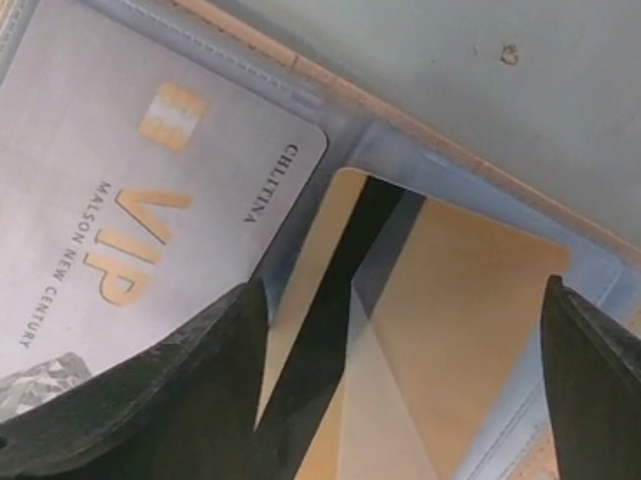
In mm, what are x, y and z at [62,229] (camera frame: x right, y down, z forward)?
(-48, -2, 147)

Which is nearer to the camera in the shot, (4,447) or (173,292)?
(4,447)

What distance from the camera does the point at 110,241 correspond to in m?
0.149

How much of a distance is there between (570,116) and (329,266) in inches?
2.34

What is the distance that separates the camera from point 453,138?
0.502 ft

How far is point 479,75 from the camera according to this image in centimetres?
14.8

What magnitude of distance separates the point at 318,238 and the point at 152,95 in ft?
0.137

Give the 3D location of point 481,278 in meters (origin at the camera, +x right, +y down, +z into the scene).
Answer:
(0.035, 0.008, 0.160)

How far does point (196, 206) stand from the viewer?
150 mm

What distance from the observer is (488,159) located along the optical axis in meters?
0.155

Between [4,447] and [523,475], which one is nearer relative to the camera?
[4,447]

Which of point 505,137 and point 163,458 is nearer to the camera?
point 163,458

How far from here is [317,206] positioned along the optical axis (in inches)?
5.98

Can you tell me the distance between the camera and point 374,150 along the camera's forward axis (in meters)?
0.153

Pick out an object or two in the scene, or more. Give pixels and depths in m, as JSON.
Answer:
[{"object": "grey VIP credit card", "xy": [82, 234], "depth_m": 0.148}, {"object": "orange-yellow card", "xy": [449, 339], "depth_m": 0.166}]

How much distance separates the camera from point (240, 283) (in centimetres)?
14.6

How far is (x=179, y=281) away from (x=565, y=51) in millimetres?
90

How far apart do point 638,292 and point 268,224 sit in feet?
0.290
